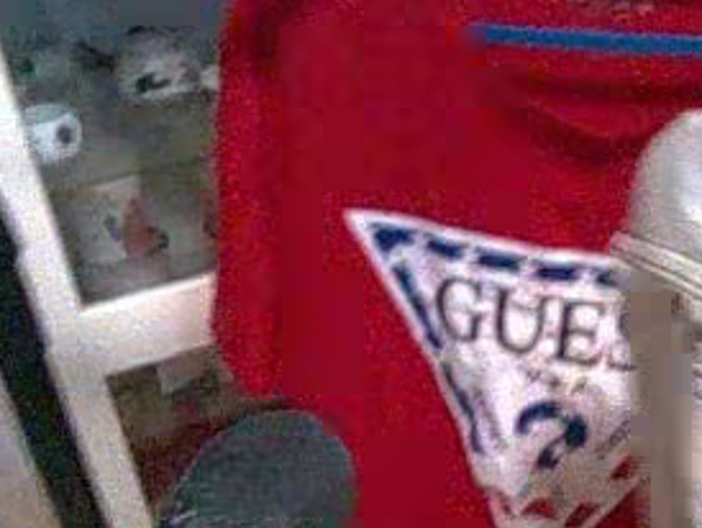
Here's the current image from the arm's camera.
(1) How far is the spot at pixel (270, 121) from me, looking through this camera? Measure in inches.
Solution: The spot at pixel (270, 121) sits about 21.4 in away.
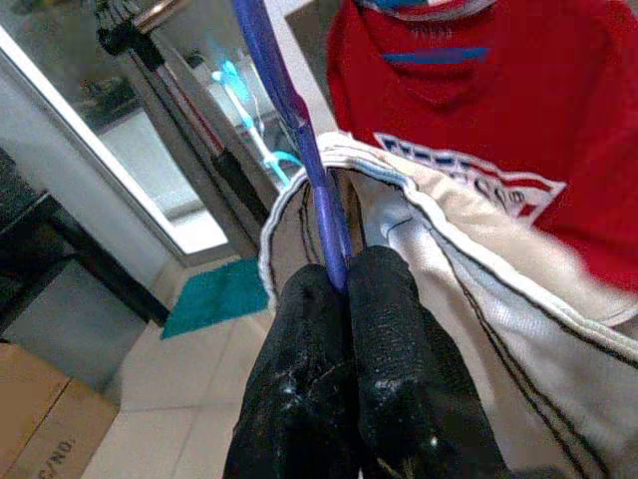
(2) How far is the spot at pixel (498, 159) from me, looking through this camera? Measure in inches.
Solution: The spot at pixel (498, 159) sits about 15.9 in away.
